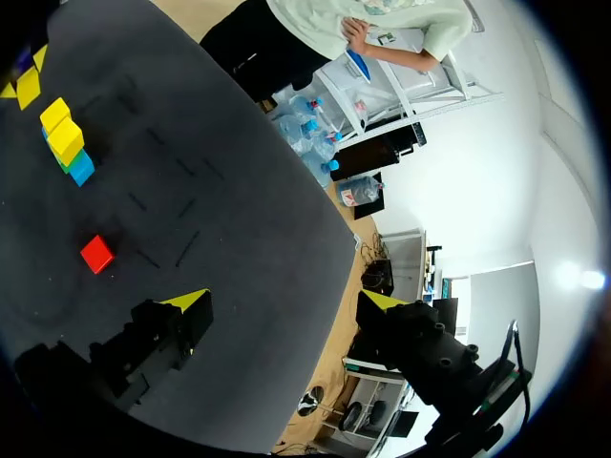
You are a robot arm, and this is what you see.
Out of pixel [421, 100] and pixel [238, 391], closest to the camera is pixel [238, 391].
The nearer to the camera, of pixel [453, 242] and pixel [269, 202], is pixel [269, 202].
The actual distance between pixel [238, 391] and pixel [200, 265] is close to 22.6 cm.
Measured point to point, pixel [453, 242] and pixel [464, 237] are 17.0 cm apart.
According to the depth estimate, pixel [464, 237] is 179.8 cm from the camera.
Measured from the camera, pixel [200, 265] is 25.0 cm away.
